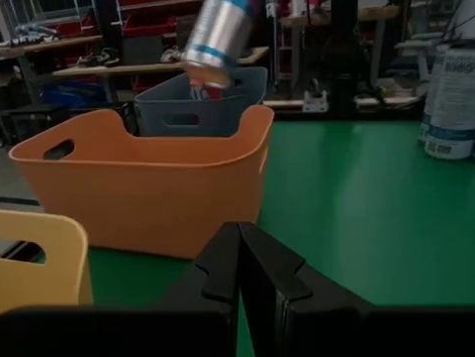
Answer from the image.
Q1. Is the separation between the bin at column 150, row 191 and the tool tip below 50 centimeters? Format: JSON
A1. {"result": true}

